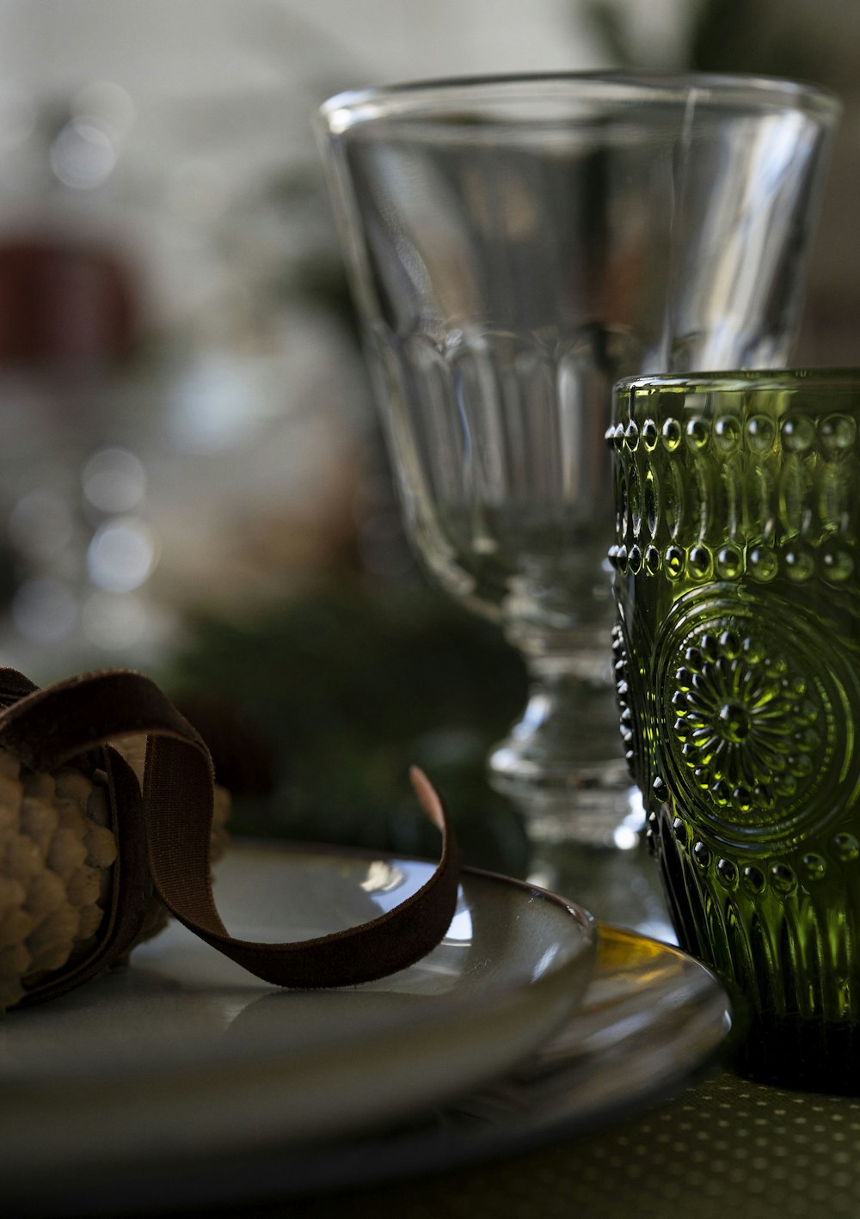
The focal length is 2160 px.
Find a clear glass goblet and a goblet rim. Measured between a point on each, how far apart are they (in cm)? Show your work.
Clear glass goblet: pixel (545, 337), depth ≈ 37.2 cm
Goblet rim: pixel (562, 84), depth ≈ 36.0 cm
Difference in the image plane ≈ 4.1 cm
Depth difference = 37.2 − 36.0 = 1.2 cm
Total distance = √(difference in the image plane² + depth difference²) = √(4.1² + 1.2²) = 4.3 cm
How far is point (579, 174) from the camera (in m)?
0.366
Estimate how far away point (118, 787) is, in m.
0.268
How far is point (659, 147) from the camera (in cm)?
36.1
